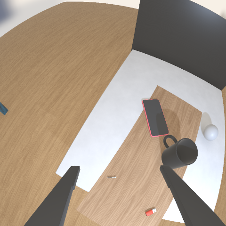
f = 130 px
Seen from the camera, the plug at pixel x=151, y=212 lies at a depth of 0.30 m.
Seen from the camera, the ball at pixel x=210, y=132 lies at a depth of 0.39 m.
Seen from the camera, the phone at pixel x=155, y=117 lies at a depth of 0.46 m.
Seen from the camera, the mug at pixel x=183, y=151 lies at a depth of 0.38 m.
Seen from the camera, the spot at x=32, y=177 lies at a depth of 0.97 m.
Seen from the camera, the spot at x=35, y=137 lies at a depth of 1.17 m.
